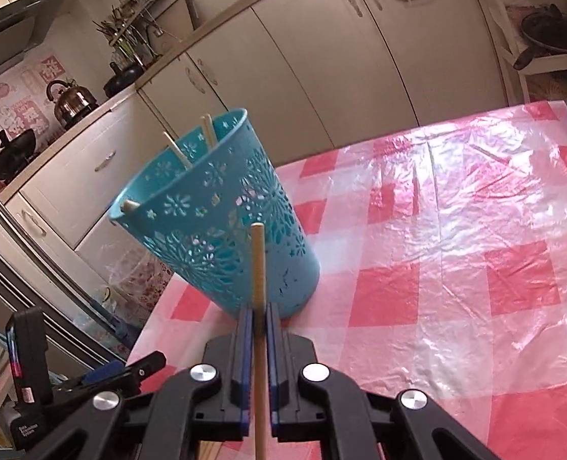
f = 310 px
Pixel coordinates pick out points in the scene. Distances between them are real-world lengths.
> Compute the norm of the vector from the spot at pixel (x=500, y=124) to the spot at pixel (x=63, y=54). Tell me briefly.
Just about 222.8 centimeters.
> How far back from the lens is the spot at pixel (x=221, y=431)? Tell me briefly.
The camera is 6.4 centimeters from the spot at pixel (x=221, y=431).
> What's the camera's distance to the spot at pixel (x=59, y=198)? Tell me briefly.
Estimated at 98.5 centimeters.
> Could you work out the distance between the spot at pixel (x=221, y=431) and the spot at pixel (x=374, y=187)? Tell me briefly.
It comes to 31.5 centimeters.
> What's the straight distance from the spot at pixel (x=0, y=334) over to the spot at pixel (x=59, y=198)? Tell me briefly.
It comes to 75.0 centimeters.
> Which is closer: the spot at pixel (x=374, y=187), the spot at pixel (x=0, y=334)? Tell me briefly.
The spot at pixel (x=374, y=187) is closer.
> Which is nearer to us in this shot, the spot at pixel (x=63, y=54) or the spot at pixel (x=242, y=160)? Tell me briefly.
the spot at pixel (x=242, y=160)
